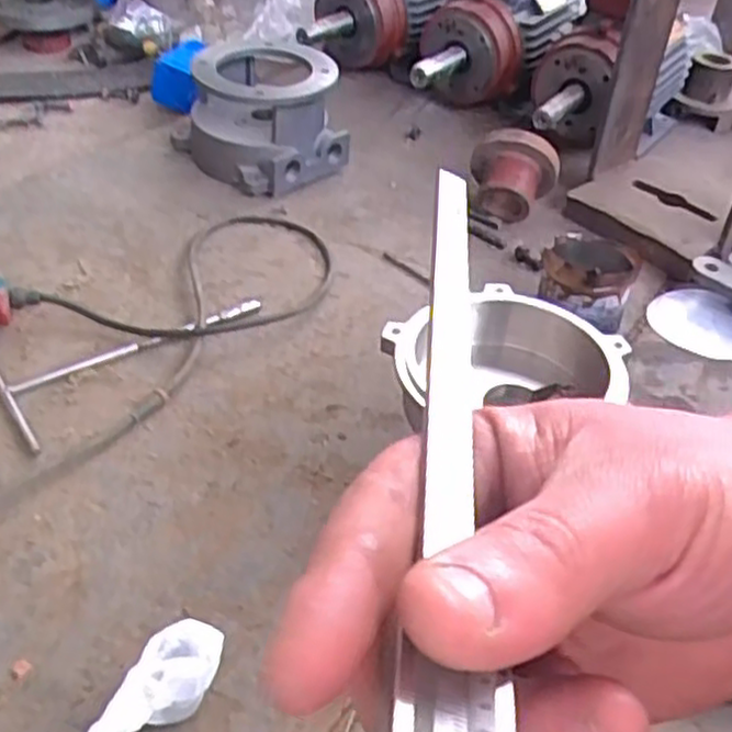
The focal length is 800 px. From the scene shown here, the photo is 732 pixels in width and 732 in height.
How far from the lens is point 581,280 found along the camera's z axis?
84.5 centimetres

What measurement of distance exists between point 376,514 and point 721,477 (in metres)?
0.077

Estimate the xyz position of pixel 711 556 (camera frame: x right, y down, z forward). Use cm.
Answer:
(7.2, 4.0, 16.7)

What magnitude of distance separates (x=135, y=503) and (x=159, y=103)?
2.641 ft

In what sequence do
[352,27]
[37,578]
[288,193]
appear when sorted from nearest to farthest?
[37,578]
[288,193]
[352,27]

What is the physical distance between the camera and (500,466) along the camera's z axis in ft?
0.640

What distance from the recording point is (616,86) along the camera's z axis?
3.352ft

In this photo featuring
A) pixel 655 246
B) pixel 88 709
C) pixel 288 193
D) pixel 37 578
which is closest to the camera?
pixel 88 709

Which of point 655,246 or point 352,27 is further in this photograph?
point 352,27

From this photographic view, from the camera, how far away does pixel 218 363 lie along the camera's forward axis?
841 mm

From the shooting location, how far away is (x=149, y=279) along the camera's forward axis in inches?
36.68

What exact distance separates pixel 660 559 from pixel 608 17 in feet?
3.725

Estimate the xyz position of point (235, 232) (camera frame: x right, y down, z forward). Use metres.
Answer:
(-0.166, -0.170, 1.024)

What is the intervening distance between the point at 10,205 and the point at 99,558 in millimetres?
569

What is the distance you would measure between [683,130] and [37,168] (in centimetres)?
99.6

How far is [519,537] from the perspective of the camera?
0.497 feet

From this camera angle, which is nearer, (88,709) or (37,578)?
(88,709)

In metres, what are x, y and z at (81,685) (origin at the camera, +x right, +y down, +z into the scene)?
(-0.202, 0.227, 0.574)

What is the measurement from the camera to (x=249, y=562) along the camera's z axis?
0.653 metres

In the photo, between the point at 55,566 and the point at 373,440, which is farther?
the point at 373,440

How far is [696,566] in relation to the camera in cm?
16.6

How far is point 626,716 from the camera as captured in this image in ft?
0.523

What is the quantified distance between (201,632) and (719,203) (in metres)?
0.877
